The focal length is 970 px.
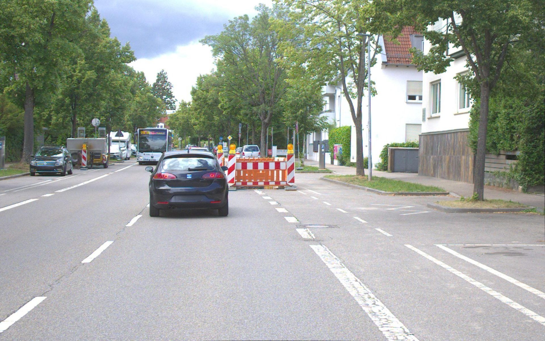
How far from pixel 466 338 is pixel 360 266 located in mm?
4799

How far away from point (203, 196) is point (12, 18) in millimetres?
16385

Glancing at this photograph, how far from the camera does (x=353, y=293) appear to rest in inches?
407

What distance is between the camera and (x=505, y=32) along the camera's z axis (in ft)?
83.9

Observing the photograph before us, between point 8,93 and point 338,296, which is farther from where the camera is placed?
point 8,93

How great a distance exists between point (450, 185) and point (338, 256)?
73.0ft

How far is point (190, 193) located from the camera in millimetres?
20204

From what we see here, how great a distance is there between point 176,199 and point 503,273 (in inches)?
370

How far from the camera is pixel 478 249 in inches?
594

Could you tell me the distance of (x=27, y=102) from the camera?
5907 cm

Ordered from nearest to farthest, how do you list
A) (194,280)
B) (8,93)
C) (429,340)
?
(429,340), (194,280), (8,93)

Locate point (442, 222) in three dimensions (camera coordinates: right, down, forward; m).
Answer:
(3.56, 1.14, 20.17)

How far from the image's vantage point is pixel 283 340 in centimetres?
784

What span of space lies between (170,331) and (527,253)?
7.89 m

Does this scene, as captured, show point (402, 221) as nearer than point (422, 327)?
No

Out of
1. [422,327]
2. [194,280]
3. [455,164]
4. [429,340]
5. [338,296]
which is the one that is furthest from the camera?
[455,164]

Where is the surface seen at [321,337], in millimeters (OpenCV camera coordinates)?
(418, 1380, 7949)

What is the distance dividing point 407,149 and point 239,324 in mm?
46072

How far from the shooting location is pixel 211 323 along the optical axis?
27.8ft

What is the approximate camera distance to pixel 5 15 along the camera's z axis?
3343 cm

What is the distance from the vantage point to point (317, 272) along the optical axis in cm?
1219

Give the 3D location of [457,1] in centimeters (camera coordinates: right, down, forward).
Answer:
(408, -359, 2121)
